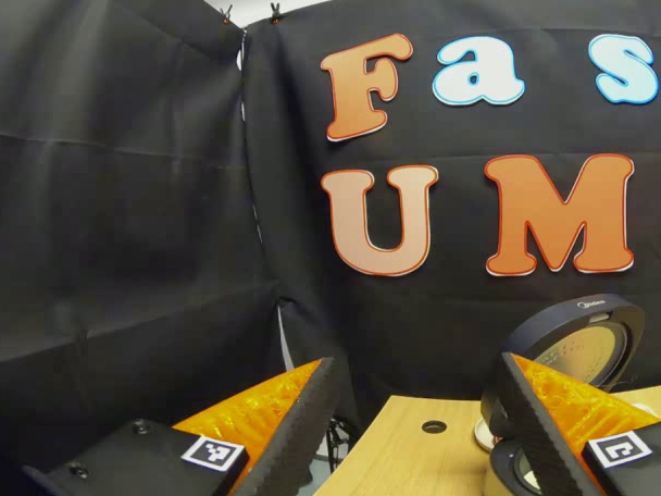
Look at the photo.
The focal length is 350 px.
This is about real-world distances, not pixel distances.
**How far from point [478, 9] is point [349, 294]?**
~993 millimeters

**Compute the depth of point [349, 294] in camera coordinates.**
~992 millimeters

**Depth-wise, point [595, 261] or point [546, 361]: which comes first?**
Point [546, 361]

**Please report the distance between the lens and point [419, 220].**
~821 millimeters

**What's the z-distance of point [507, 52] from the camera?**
~652 millimeters

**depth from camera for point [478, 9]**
~665 millimeters

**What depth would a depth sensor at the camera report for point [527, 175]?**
~670 millimeters

